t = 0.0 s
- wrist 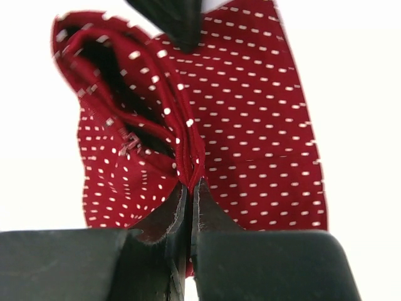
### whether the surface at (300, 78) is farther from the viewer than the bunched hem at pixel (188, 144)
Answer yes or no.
yes

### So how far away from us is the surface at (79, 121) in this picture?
About 0.273 metres from the camera.

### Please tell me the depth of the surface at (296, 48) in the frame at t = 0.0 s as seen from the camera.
About 0.215 metres.

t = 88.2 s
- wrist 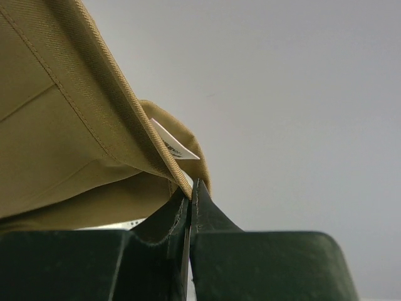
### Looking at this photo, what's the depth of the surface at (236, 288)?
0.029 metres from the camera.

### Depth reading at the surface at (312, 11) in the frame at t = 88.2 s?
0.480 metres from the camera.

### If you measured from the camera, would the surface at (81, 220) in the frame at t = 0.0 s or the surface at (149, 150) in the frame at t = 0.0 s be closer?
The surface at (149, 150) in the frame at t = 0.0 s is closer to the camera.

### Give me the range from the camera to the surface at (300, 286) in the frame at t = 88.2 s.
0.029 metres or so.

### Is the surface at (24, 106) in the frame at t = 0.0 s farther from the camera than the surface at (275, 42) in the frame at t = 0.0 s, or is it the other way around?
It's the surface at (24, 106) in the frame at t = 0.0 s.

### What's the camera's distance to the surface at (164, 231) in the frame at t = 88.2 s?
The surface at (164, 231) in the frame at t = 88.2 s sits about 0.073 metres away.

